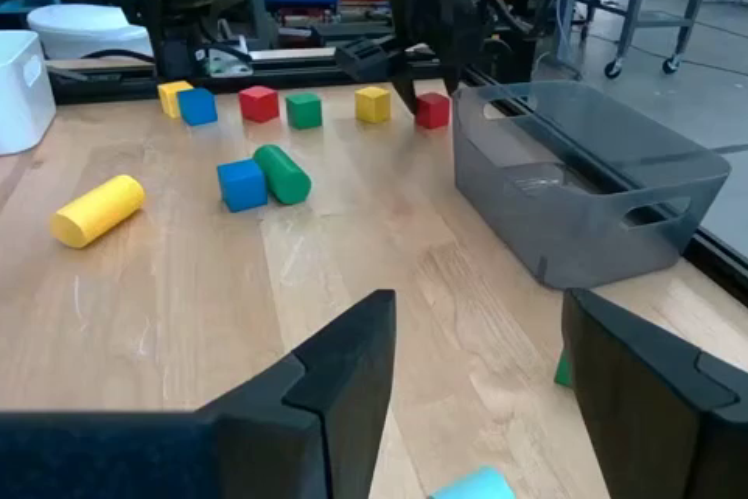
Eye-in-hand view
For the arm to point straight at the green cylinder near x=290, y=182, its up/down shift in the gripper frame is 2.3 inches down.
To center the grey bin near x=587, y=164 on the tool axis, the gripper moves 5.4 inches right and 2.4 inches down.
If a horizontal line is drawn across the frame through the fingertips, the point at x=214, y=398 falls below it.
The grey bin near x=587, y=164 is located 15.8 inches from the end effector's fingertips.
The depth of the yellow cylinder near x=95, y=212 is 14.0 inches.
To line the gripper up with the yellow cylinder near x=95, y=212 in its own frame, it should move 9.9 inches left and 2.5 inches down.
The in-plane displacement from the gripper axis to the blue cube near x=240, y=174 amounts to 6.4 inches left and 1.9 inches down.
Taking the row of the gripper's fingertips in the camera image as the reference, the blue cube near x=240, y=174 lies above it.
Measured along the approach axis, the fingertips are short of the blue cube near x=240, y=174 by 11.5 inches.
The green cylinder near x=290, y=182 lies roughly 13.0 inches from the fingertips.
